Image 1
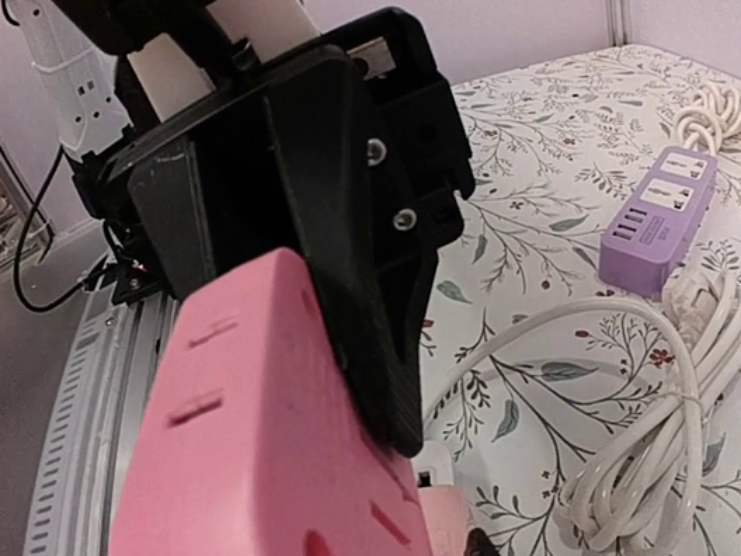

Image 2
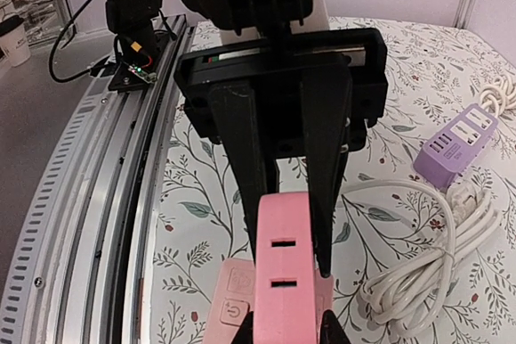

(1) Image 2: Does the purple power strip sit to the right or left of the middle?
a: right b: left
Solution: a
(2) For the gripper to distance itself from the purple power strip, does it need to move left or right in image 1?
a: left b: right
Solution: a
